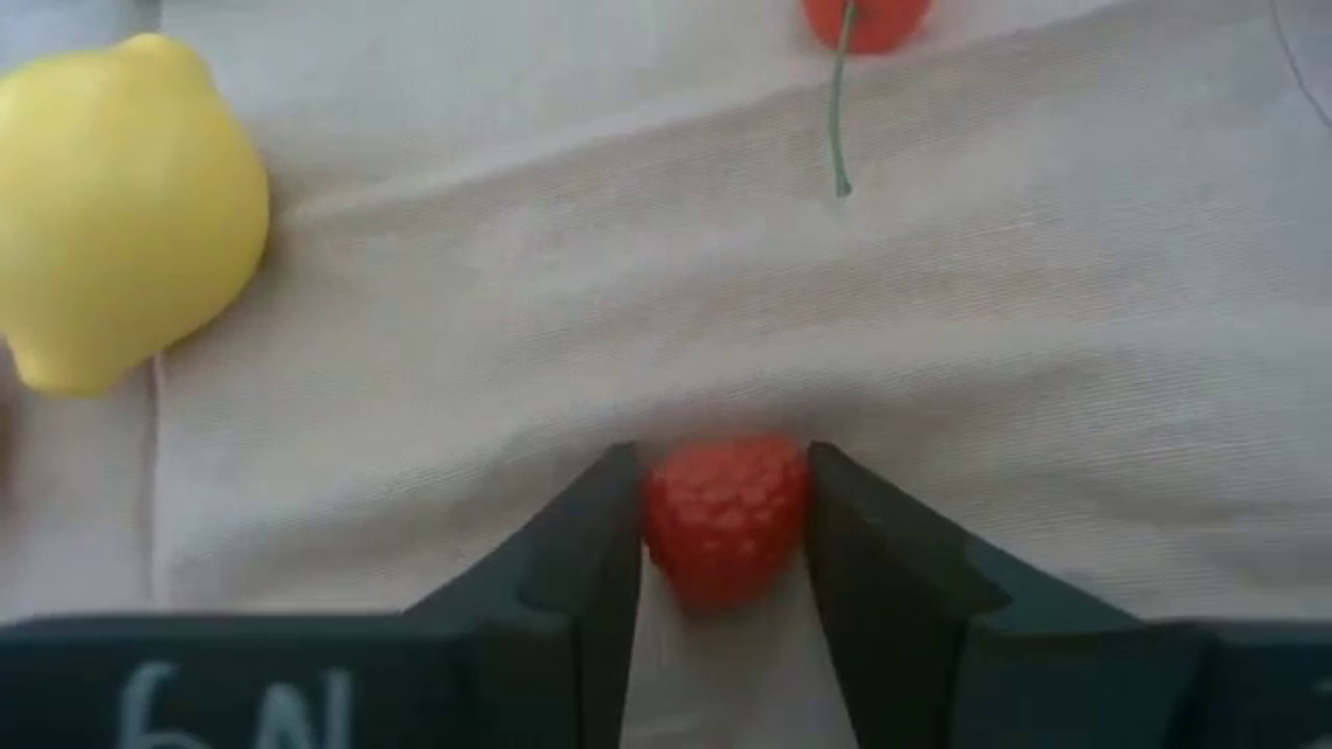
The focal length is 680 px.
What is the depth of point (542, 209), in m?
0.129
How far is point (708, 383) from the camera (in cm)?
11.6
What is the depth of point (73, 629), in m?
0.036
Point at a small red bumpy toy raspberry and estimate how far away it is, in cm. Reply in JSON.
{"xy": [729, 487], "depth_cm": 9.6}
